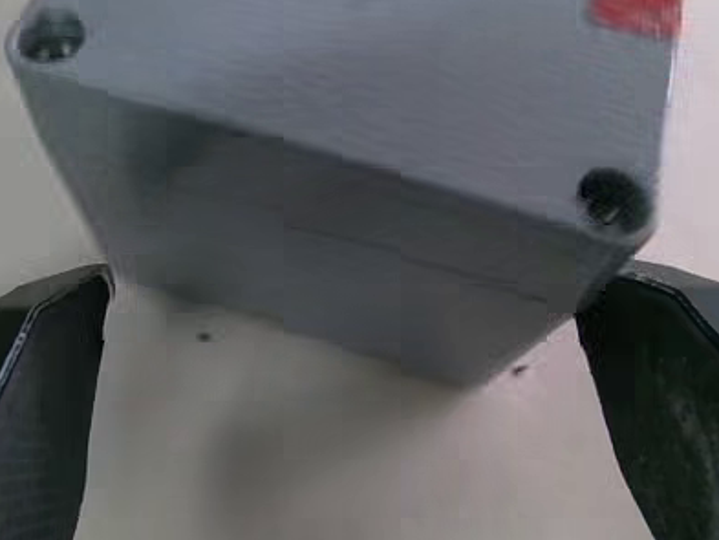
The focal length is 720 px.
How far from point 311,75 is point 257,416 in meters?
0.06

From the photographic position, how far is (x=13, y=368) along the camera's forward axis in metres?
0.07

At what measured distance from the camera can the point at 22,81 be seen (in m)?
0.07

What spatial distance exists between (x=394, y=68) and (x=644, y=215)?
0.093ft

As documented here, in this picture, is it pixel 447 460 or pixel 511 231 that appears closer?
pixel 511 231

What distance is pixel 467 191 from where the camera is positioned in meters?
0.07

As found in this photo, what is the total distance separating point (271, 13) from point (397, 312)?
1.67 inches

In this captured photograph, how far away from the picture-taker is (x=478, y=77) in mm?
76

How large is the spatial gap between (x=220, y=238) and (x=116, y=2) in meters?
0.03

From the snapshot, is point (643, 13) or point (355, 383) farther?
point (355, 383)

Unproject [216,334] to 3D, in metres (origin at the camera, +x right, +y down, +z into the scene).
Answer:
(-0.024, 0.010, 0.117)

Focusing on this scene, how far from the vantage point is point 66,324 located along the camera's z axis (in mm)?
80

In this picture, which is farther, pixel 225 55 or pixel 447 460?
pixel 447 460

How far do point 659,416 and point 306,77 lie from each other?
54 millimetres

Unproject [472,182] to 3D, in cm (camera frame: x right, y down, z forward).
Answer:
(1.1, -0.8, 7.0)

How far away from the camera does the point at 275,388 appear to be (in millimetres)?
115

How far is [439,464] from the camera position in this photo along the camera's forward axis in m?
0.11

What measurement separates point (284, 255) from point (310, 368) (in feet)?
0.10

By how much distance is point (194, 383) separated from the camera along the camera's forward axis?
11.3 centimetres

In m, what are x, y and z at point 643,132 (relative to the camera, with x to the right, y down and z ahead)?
(0.028, -0.014, 0.075)

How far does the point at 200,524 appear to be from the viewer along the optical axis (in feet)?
0.34
